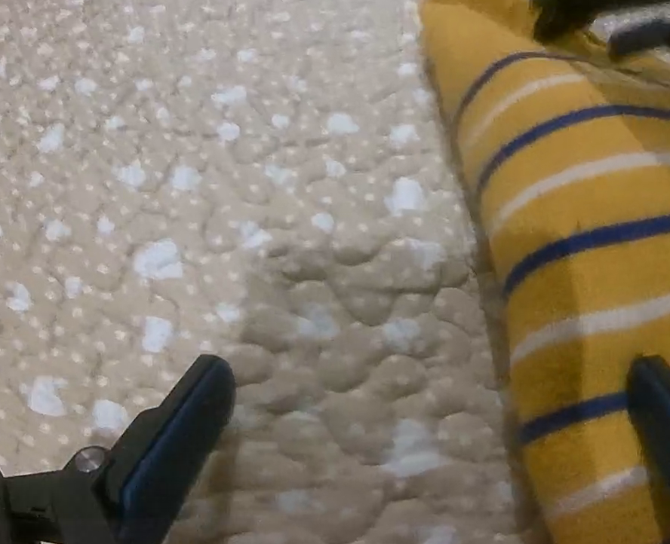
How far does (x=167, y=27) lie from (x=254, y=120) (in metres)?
0.117

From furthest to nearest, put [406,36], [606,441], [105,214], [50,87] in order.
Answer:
[406,36] → [50,87] → [105,214] → [606,441]

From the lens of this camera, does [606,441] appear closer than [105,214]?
Yes

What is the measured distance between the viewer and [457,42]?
187 millimetres

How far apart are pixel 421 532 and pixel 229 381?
0.067 meters

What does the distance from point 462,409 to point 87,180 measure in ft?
0.582

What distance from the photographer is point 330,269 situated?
0.543ft

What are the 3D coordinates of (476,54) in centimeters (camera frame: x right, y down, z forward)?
(5.7, -9.1, 17.2)

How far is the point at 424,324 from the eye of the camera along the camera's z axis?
0.154 m

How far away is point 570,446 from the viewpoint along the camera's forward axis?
0.096 metres

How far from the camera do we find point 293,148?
0.200 meters

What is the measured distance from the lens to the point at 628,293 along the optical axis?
0.328ft

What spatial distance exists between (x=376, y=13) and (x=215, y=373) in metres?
0.262

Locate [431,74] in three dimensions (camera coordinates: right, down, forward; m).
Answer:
(0.052, -0.111, 0.239)

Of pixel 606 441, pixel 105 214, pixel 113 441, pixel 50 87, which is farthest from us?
pixel 50 87

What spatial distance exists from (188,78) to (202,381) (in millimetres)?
179

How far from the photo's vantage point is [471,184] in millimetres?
165

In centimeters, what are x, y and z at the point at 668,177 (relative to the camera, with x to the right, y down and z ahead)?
(9.7, -2.6, 10.8)

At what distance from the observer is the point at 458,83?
17.8 cm

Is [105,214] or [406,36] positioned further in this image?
[406,36]

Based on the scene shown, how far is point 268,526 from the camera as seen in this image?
4.60 inches

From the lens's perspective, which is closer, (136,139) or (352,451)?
(352,451)

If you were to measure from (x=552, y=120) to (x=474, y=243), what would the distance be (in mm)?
59
